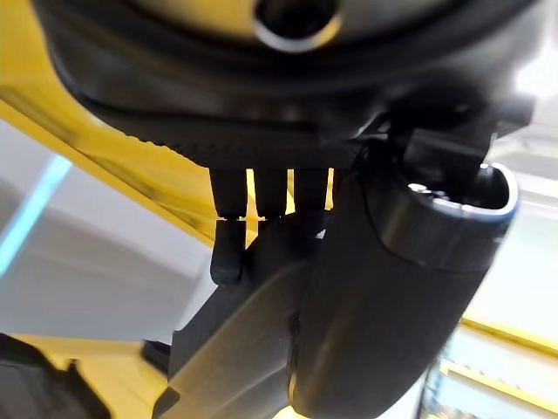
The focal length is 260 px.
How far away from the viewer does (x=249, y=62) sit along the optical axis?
5.2cm

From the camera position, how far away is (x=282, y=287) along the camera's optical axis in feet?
0.312

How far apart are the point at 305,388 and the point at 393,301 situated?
0.159 ft

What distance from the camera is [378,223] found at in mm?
64

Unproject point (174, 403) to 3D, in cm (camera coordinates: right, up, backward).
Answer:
(-6.1, -9.4, -13.6)

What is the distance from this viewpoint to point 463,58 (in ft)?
0.157

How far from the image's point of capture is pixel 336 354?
0.080 m

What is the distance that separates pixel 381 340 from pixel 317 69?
71 millimetres

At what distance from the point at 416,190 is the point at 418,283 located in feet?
0.079

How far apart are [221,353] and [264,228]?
0.058m

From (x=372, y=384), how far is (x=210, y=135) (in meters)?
0.087

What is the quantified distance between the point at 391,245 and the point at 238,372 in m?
0.096

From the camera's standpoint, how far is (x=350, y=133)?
6.2 cm

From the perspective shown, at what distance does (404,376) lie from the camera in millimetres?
80

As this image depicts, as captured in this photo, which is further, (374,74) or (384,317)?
(384,317)

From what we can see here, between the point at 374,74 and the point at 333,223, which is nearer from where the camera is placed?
the point at 374,74

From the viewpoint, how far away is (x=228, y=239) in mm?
114

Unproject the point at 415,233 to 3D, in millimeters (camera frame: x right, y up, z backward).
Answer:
(28, -2, -60)

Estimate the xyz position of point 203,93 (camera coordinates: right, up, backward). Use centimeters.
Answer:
(-1.9, 2.7, -5.6)

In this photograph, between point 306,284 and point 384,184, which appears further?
point 306,284

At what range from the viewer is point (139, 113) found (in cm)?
6.0
